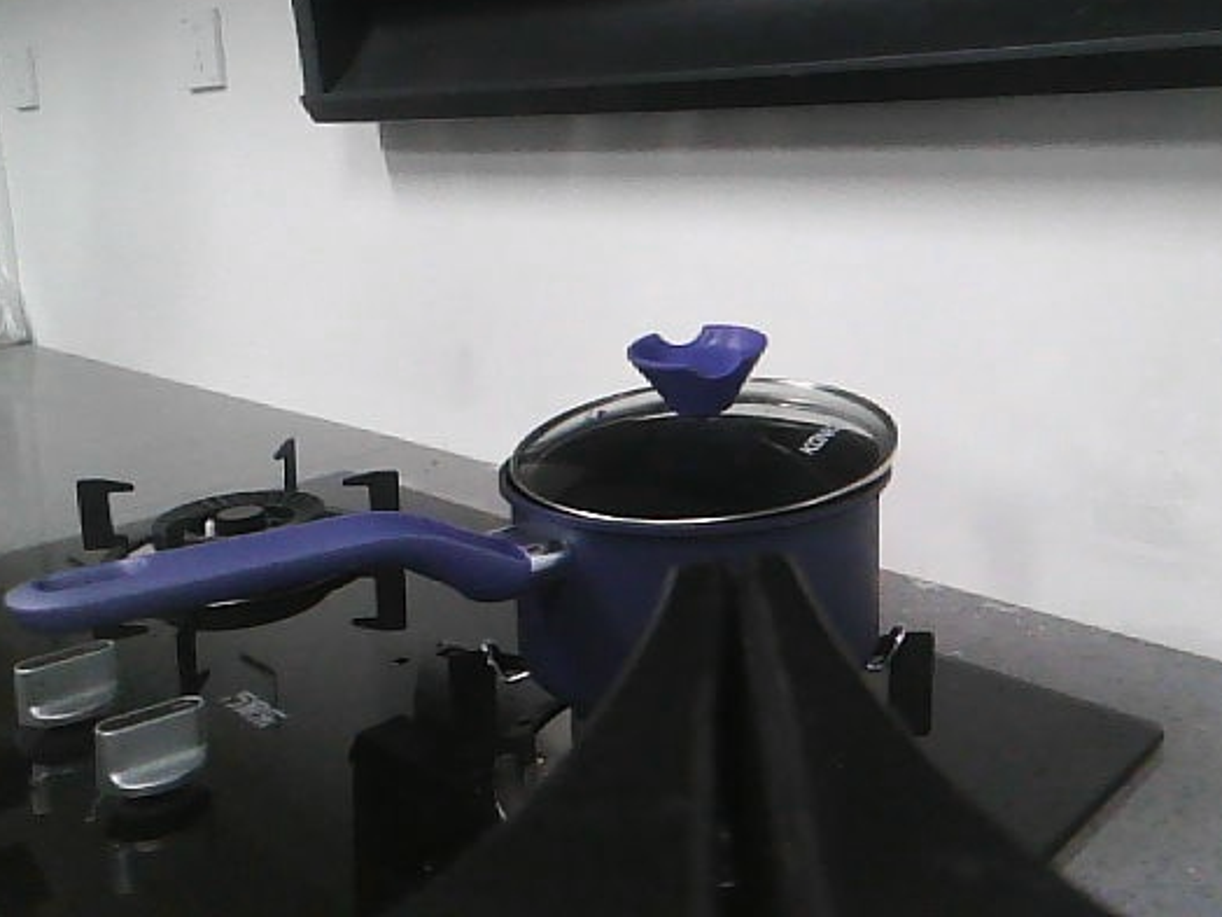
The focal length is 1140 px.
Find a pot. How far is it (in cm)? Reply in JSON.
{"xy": [598, 502], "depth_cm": 44.2}
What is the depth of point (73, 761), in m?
0.529
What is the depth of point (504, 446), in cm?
102.1
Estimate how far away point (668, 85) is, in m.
0.754
